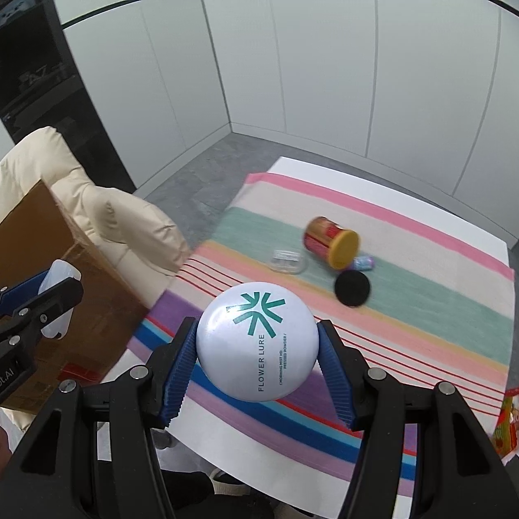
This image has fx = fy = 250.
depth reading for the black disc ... 327 mm
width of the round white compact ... 55 mm
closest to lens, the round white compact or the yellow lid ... the round white compact
